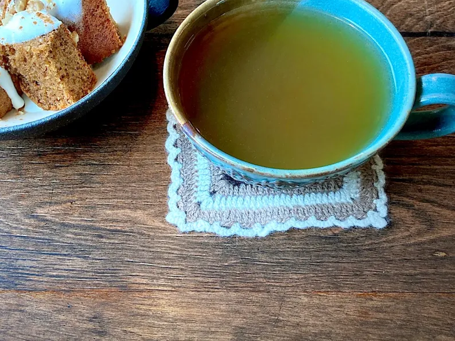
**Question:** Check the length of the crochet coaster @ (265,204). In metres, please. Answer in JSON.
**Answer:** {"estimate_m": 0.100}

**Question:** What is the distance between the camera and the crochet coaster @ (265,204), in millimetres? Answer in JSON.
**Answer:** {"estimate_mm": 385}

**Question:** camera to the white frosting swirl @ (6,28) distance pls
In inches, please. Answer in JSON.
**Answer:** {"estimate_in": 16.0}

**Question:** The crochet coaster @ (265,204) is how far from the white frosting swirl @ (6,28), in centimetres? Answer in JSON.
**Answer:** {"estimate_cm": 14.9}

